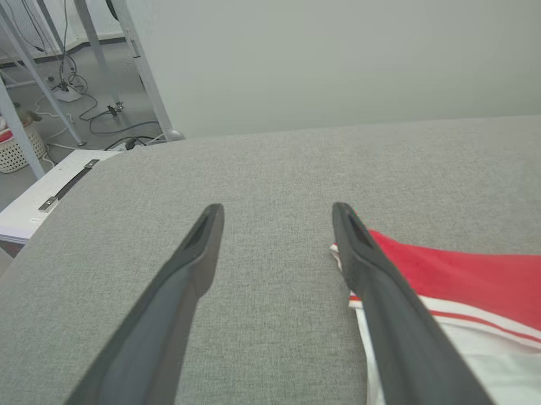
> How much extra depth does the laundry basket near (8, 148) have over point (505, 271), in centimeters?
86 cm
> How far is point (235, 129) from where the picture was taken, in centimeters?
68 cm
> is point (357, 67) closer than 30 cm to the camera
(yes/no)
No
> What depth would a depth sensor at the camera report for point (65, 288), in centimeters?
25 cm
